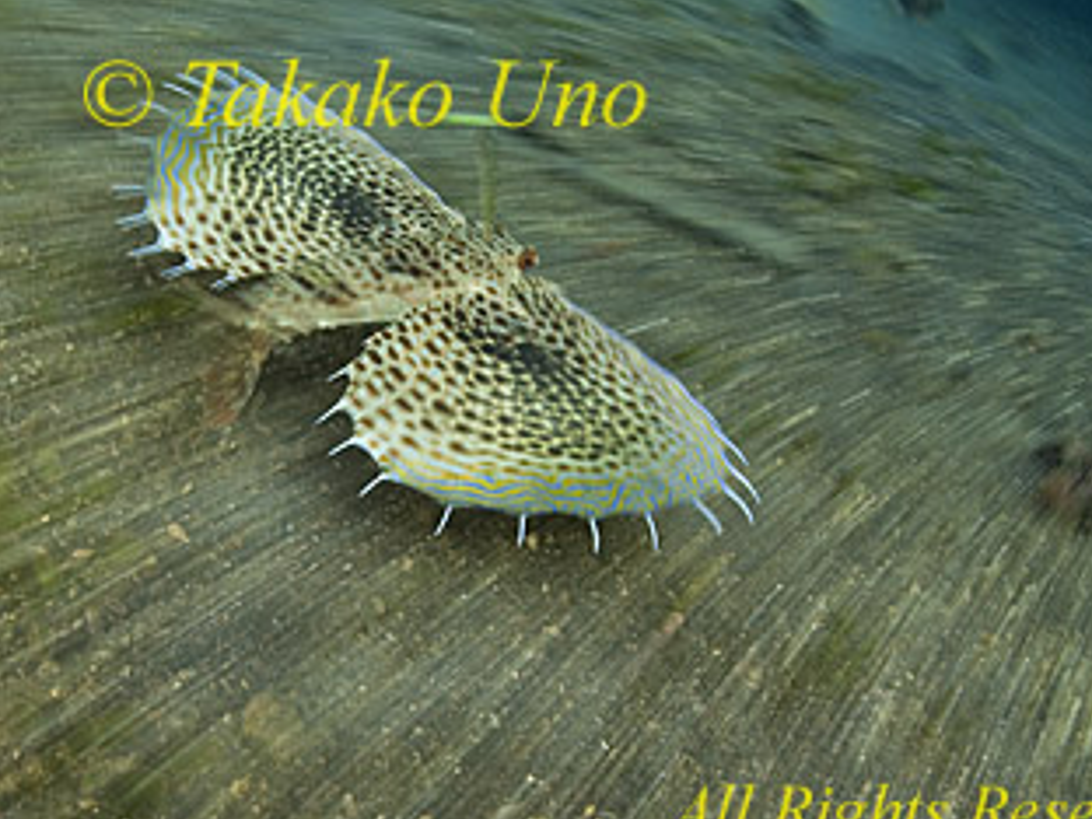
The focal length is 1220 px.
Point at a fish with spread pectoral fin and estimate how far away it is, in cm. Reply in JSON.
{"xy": [446, 330], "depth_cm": 43.3}
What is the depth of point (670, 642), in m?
0.410
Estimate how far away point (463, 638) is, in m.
0.389
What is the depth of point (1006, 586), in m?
0.489
